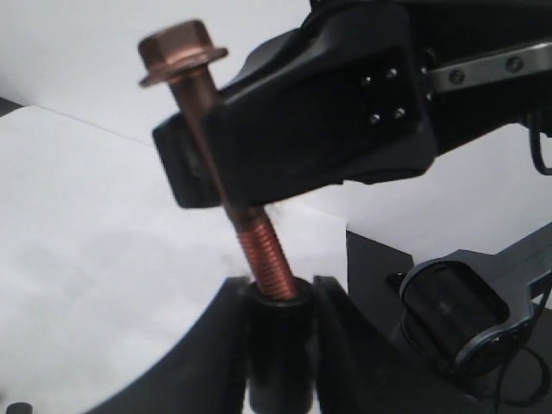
Relative to the camera, the black sleeve located at (278, 357) sits at a depth of four inches.
The camera sees pixel (3, 163) at a depth of twenty-four inches.
The estimated distance from pixel (235, 326) to pixel (3, 163) is twenty-six inches.
The camera depth at pixel (36, 88) is twenty-eight inches.
